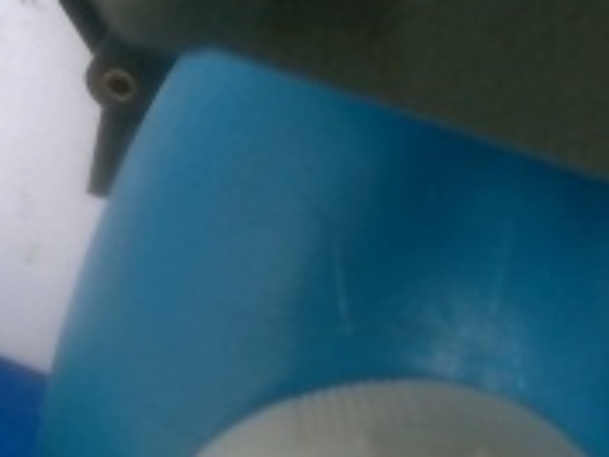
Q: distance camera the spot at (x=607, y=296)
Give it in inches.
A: ~2.6 in
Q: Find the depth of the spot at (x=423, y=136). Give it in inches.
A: ~2.5 in
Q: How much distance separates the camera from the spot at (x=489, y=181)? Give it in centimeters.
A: ~6.3 cm
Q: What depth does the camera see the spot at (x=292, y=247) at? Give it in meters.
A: ~0.060 m
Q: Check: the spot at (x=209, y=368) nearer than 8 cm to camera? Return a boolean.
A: True
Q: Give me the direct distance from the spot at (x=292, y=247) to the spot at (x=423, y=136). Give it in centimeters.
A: ~1.4 cm
